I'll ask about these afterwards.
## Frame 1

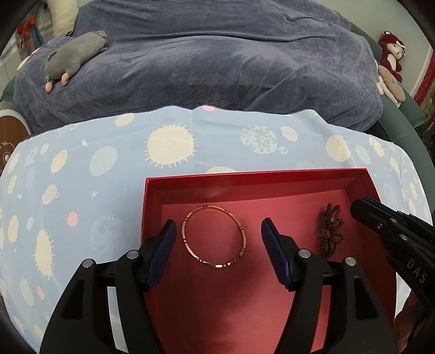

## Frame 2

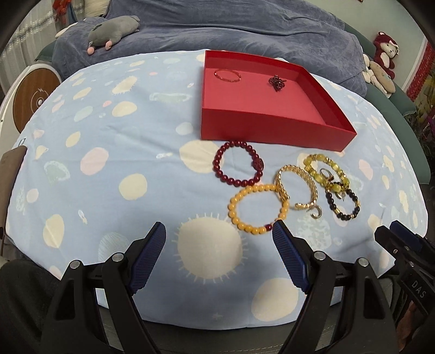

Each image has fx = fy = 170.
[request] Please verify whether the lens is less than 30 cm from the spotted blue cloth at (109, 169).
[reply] Yes
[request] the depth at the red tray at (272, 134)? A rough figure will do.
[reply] About 20 cm
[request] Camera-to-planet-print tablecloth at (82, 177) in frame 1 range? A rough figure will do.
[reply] About 17 cm
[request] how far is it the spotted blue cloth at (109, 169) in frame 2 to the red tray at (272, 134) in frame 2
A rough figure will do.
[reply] About 21 cm
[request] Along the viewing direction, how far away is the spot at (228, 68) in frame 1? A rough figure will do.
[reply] About 53 cm
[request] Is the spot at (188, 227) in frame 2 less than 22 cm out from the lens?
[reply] Yes
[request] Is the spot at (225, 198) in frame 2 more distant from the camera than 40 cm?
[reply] No
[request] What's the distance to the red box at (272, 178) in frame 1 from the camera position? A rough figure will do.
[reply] About 14 cm
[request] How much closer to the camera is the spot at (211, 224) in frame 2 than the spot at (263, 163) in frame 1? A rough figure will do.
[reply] 4 cm
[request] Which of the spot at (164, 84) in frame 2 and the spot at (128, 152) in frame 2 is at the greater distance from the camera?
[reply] The spot at (164, 84) in frame 2
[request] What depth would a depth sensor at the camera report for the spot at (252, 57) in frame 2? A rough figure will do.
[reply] About 31 cm
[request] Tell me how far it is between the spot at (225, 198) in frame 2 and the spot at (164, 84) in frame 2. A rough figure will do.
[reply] About 25 cm
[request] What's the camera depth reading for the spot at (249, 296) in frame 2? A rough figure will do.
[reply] About 12 cm
